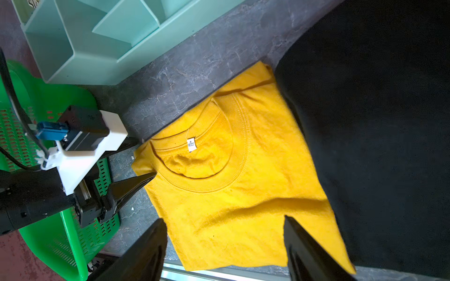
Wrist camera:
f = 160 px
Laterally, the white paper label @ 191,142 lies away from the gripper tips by 1.8 inches left.
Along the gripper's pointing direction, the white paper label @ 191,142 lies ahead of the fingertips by 5.3 inches.
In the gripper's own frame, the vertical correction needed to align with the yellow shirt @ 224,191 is 3.0 inches down.
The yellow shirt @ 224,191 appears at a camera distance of 8.8 inches.
